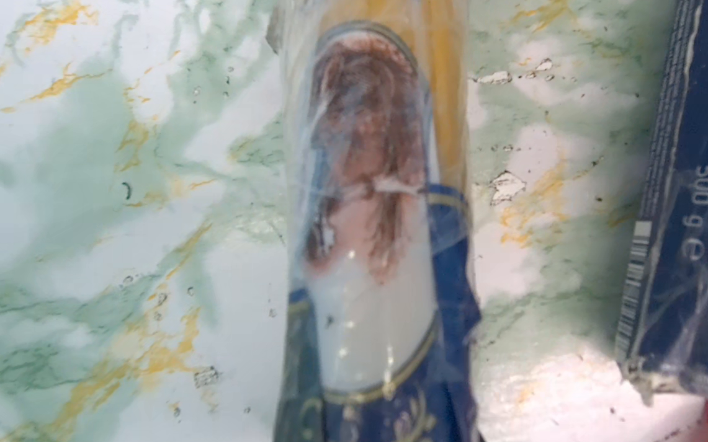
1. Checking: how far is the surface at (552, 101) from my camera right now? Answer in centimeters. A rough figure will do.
14 cm or so.
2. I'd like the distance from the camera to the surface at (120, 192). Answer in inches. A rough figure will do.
It's 6 in away.
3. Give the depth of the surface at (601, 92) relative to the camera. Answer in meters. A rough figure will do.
The surface at (601, 92) sits about 0.14 m away.
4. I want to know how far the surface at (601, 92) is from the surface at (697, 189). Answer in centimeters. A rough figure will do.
About 5 cm.
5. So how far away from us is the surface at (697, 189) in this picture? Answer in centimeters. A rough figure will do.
I'd say 10 cm.
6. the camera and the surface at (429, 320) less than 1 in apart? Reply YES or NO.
NO
